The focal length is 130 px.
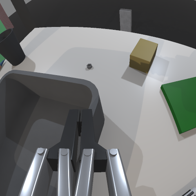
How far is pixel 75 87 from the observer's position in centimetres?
16.5

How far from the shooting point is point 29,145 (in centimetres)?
19.5

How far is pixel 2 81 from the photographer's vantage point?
0.184 m

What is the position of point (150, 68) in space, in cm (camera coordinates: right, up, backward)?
(10.2, 5.8, -24.4)

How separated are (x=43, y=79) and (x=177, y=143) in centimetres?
21.8

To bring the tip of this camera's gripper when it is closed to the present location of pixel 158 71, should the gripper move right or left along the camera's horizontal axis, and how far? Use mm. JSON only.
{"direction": "right", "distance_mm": 133}

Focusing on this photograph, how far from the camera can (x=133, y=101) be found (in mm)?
214

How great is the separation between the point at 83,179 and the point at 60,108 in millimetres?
176

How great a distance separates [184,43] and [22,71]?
204.0 cm

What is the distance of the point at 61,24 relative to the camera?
212.3 centimetres

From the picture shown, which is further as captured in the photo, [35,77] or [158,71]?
[158,71]

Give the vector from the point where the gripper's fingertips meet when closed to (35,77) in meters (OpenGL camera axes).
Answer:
(-0.074, 0.047, -0.056)

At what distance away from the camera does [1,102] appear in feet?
0.623

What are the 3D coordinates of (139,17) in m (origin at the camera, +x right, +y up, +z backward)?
(0.724, 1.366, -1.926)

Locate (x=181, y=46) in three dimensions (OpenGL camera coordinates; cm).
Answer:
(20.4, 12.4, -26.7)

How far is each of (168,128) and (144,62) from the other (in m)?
0.119

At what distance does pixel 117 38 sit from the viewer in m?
0.301

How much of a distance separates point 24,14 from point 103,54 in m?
1.845

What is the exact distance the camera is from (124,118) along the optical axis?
0.663 feet

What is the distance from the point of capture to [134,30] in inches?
68.67

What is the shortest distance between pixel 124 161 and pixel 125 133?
0.041 meters
